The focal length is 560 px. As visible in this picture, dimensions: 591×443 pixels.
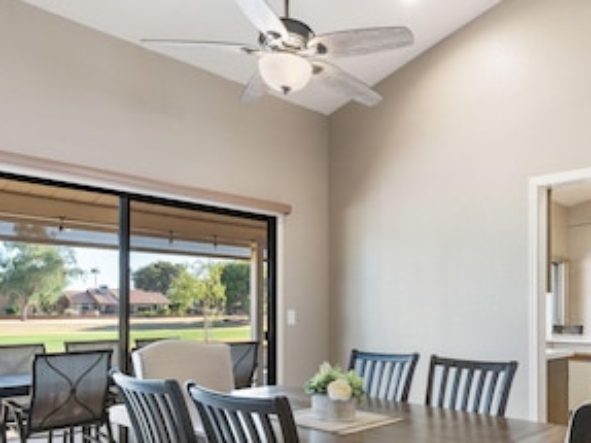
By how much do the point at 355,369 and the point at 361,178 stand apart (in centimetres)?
195

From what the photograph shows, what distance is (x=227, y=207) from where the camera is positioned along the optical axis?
14.9 feet

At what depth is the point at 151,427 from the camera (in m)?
2.20

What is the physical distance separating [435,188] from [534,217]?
88cm

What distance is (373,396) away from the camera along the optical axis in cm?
317

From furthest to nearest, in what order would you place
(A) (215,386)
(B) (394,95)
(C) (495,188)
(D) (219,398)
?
(B) (394,95) > (C) (495,188) > (A) (215,386) > (D) (219,398)

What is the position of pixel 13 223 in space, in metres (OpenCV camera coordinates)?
(-1.70, 0.05, 3.90)

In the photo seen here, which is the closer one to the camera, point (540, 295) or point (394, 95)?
point (540, 295)

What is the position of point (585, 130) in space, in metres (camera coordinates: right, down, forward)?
(1.81, -0.57, 3.31)

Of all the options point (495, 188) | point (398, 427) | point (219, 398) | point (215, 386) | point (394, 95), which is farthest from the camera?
point (394, 95)

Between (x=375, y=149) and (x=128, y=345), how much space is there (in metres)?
2.42

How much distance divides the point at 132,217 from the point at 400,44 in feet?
7.79

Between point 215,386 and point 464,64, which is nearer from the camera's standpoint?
point 215,386

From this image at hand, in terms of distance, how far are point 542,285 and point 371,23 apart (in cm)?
215

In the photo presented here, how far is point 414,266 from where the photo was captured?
4.26m

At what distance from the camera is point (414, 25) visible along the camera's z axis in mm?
4101

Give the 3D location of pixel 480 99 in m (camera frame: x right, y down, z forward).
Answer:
(1.34, -0.86, 3.97)

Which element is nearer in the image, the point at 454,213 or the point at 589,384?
the point at 454,213

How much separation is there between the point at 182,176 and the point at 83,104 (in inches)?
28.7

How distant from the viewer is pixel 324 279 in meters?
5.03

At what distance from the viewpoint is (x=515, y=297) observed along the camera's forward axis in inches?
140

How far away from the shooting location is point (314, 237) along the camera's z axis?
5017 millimetres

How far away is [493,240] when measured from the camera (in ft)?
12.3
